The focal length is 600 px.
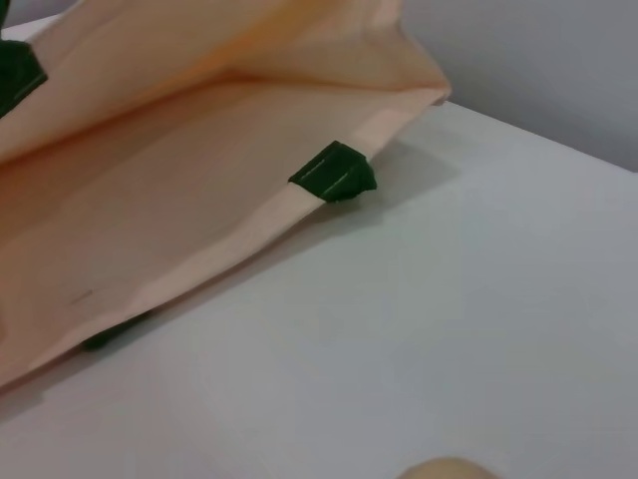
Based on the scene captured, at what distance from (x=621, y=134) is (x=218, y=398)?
12.93 inches

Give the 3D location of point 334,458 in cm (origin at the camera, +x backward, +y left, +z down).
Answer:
(-24.8, -0.4, 8.9)

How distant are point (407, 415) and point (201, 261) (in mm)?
149

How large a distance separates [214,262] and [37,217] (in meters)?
0.128

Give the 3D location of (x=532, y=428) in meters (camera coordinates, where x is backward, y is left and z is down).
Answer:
(-0.252, -0.086, 0.078)

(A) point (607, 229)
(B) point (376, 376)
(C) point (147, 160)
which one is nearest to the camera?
(B) point (376, 376)

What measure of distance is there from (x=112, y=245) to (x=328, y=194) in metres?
0.132

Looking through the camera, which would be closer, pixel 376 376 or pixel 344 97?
pixel 376 376

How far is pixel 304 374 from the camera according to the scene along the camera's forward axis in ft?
0.919

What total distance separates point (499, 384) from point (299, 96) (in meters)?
0.254

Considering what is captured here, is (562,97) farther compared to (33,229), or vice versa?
(562,97)

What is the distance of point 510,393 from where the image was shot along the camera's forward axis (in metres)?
0.265

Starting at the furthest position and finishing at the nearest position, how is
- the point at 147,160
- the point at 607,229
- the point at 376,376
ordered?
the point at 147,160
the point at 607,229
the point at 376,376

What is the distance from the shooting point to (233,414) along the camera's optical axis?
0.267m

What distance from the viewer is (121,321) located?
0.311 meters

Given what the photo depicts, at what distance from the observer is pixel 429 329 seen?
11.65 inches

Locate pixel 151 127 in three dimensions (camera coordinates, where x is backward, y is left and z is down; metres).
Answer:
(-0.432, 0.124, -0.081)

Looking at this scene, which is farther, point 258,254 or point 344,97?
point 344,97

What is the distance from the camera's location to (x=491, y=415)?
10.14 inches

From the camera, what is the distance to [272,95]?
43.9cm

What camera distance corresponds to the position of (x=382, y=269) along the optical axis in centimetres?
33.1

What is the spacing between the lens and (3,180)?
40.6 centimetres

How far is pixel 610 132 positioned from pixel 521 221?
5.06 inches
